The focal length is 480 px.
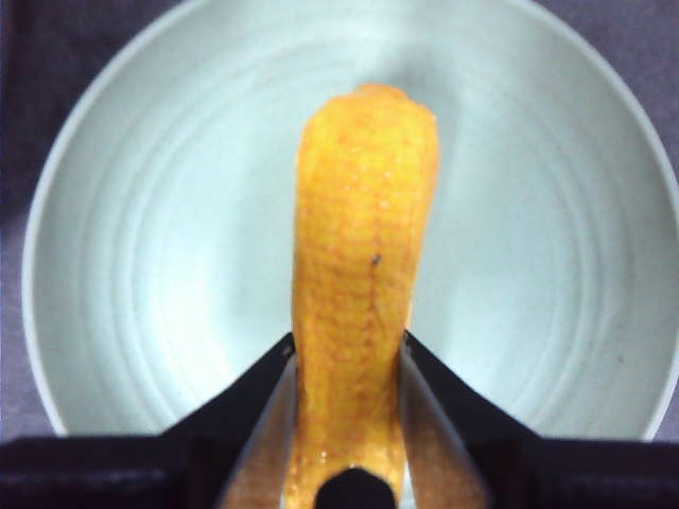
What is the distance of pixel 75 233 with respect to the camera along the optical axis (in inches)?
5.84

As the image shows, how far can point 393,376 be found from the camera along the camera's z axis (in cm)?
11.8

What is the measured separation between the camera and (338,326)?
11.2 cm

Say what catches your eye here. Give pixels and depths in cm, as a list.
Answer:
- corn (361, 234): 10.9 cm

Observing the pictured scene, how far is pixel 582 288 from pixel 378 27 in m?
0.112

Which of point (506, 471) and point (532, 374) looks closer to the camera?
point (506, 471)

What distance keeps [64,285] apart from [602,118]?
0.175 metres

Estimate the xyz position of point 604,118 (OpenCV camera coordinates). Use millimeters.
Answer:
(80, -42, 149)

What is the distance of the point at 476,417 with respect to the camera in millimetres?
87

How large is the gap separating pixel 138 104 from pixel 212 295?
0.213 ft

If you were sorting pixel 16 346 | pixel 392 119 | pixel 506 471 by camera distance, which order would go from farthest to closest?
pixel 16 346
pixel 392 119
pixel 506 471

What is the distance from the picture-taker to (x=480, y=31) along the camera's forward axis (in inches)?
5.82

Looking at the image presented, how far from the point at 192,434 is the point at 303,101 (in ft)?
0.372

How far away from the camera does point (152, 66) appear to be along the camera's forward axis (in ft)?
0.463

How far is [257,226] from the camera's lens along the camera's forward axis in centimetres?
16.4

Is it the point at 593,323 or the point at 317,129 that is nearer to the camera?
the point at 317,129

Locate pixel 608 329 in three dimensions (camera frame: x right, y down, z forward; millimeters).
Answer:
(89, 26, 165)

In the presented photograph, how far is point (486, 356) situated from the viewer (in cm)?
17.1
